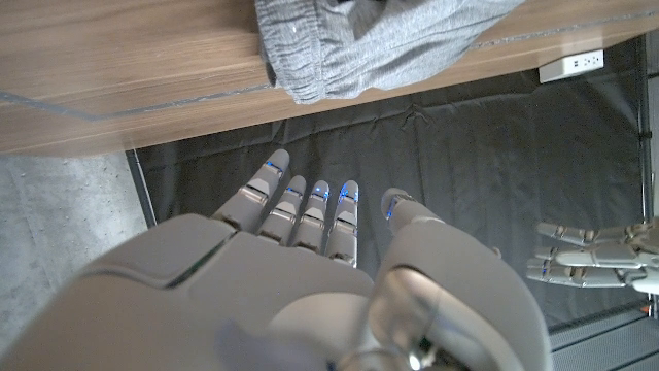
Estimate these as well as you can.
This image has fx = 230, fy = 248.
**Question:** Note to self: check how much farther pixel 577,127 is from the camera than pixel 95,83.
a. 47.8 centimetres
b. 88.2 centimetres
**Answer:** a. 47.8 centimetres

**Question:** Check which of pixel 109,89 and pixel 153,180 is farther from the camera.
a. pixel 109,89
b. pixel 153,180
**Answer:** b. pixel 153,180

**Question:** How far is pixel 109,89 to pixel 95,83?
**Answer:** 1.8 centimetres.

**Question:** I want to know how far pixel 577,127 is from pixel 350,136.
a. 16.6 centimetres
b. 35.1 centimetres
c. 74.4 centimetres
**Answer:** c. 74.4 centimetres

**Question:** What distance is pixel 90,212 from the camera at?
a. 11.4 centimetres
b. 53.8 centimetres
c. 19.1 centimetres
d. 32.1 centimetres
**Answer:** b. 53.8 centimetres

**Question:** How far away from the viewer does pixel 350,136 sit?
a. 122.0 centimetres
b. 230.7 centimetres
c. 64.5 centimetres
**Answer:** c. 64.5 centimetres

